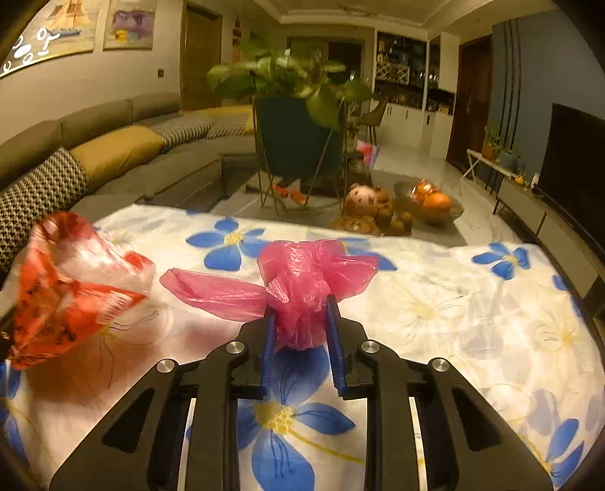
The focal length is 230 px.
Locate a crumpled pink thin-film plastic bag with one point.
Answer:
(306, 280)

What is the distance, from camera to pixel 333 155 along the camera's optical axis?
0.368 metres

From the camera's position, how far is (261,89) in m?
0.295

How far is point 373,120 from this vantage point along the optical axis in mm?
2956

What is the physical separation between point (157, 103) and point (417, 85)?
14.438ft

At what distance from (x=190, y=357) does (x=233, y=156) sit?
1.355m

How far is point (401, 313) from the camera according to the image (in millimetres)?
161

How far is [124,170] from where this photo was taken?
1027 millimetres

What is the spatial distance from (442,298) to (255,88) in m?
0.363

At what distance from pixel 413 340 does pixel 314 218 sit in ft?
1.426

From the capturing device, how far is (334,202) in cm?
63.2

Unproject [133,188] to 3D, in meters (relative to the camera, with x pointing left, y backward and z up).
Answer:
(0.755, -0.834, 0.263)

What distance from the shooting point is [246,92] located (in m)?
0.297

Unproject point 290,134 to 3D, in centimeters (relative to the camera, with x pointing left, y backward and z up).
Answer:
(1.9, -36.1, 18.9)

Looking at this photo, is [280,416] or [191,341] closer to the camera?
[280,416]

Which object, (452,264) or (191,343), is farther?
(452,264)

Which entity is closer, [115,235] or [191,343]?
[191,343]

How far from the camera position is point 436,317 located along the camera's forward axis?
0.156 meters
